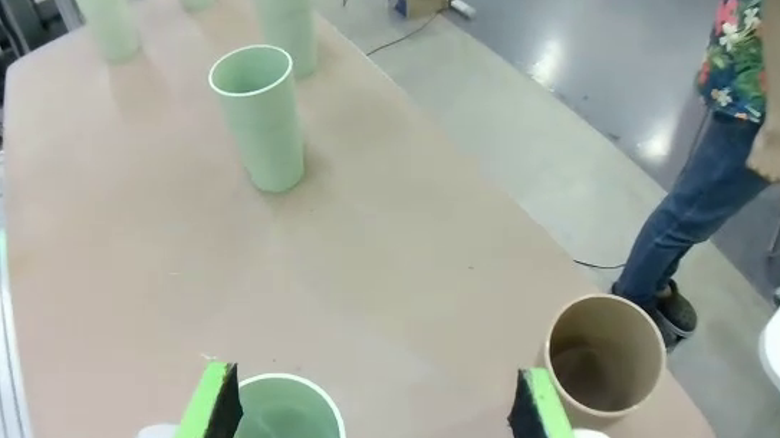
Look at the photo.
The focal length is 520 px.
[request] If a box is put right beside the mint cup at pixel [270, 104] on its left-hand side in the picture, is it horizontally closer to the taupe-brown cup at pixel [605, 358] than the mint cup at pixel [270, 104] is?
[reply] no
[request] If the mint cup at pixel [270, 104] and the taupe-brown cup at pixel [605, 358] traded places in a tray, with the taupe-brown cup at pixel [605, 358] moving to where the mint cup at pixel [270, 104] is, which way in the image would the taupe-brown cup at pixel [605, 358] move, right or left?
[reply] left
